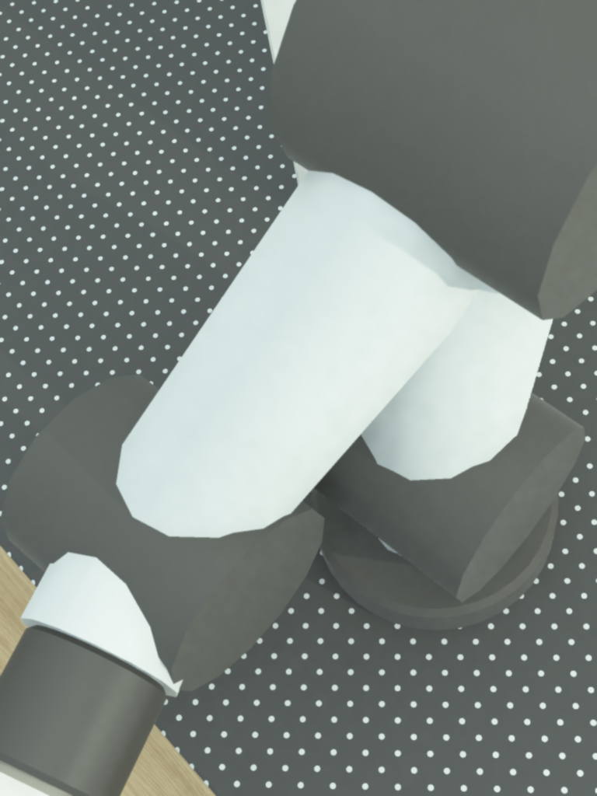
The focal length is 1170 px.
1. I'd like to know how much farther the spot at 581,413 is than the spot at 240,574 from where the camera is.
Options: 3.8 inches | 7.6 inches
7.6 inches
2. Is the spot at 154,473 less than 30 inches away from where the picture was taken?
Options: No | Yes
Yes
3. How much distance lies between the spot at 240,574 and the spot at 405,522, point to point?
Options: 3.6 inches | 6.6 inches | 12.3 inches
3.6 inches
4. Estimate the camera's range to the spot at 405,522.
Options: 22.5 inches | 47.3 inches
22.5 inches
